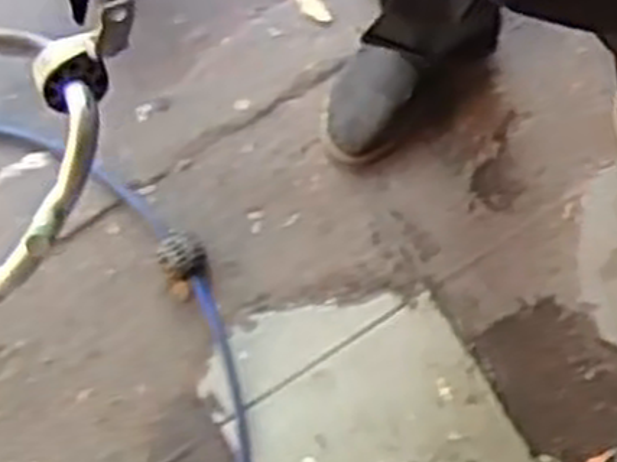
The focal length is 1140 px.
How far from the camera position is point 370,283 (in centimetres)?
145.5

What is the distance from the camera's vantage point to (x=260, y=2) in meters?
1.504

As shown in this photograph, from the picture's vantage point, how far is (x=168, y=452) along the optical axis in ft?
4.795

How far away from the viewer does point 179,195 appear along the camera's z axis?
147.1 centimetres

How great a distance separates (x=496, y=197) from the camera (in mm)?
1448

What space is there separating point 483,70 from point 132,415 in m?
0.617

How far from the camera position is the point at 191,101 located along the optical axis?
1500 millimetres

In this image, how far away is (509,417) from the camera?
1413 millimetres

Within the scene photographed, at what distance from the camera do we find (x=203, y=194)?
1.478 metres

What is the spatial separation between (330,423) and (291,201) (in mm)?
281

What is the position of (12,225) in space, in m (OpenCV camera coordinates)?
(-0.367, -0.010, 1.508)

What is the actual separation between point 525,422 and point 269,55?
1.877 ft

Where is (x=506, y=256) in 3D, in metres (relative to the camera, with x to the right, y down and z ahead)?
(0.252, 0.033, 1.437)

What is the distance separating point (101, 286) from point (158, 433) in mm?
194

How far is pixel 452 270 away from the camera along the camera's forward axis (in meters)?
1.442

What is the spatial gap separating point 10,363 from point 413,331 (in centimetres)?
50.0

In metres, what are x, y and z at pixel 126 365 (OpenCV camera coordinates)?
(-0.220, 0.164, 1.480)

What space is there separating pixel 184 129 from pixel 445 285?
39.0cm
